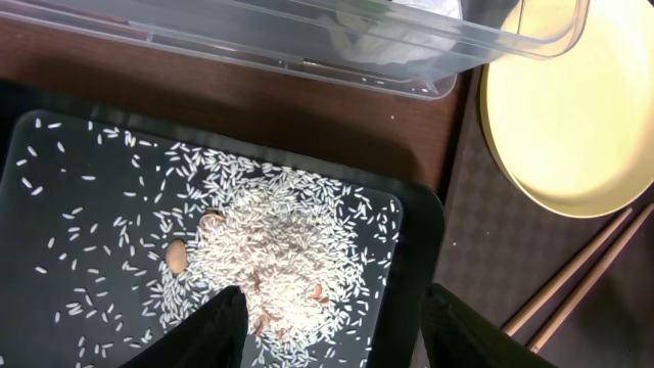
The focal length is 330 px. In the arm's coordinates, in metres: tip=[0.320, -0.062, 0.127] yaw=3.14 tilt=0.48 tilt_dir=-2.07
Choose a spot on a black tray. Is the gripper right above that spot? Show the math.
Black tray: pixel (21, 100)
Spot straight below the gripper: (280, 228)
Gap right in the picture ≈ -0.140 m
Gap up in the picture ≈ 0.075 m
Picture right, in the arm's axes = (cos(yaw), sin(yaw)) = (cos(3.14), sin(3.14)) = (-1.000, 0.002)
Picture up, in the arm's axes = (-sin(yaw), cos(yaw)) = (-0.002, -1.000)
Move = gap right * picture right + gap up * picture up = -0.140 * (-1.000, 0.002) + 0.075 * (-0.002, -1.000) = (0.140, -0.075) m
Target = tip + move = (0.320, -0.062) + (0.140, -0.075) = (0.460, -0.137) m
Distance to move = sqrt(0.140^2 + (-0.075)^2) = 0.159 m
Lined up (within 0.02 m)? 0.159 >= 0.02, so no
